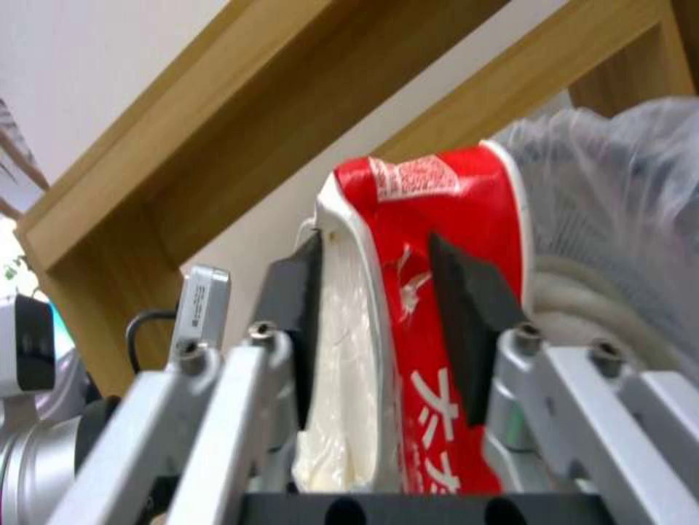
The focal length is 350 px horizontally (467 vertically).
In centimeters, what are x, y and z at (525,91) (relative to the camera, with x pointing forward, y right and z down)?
(57.9, 28.7, -21.1)

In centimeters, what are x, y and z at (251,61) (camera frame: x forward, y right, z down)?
(51.8, -14.6, -22.2)

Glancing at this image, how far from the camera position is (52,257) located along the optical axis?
605 mm

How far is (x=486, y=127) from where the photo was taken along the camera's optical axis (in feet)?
1.96

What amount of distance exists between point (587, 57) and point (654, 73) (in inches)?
4.67

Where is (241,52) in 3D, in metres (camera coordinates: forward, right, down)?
(0.515, -0.160, -0.230)

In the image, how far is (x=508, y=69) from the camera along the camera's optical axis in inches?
22.66

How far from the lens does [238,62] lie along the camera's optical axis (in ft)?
1.69

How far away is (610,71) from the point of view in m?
0.64

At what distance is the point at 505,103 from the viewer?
58.7 cm

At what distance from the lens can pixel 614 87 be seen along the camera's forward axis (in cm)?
64.3

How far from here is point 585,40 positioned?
21.70 inches

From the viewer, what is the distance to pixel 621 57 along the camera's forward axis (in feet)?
2.01
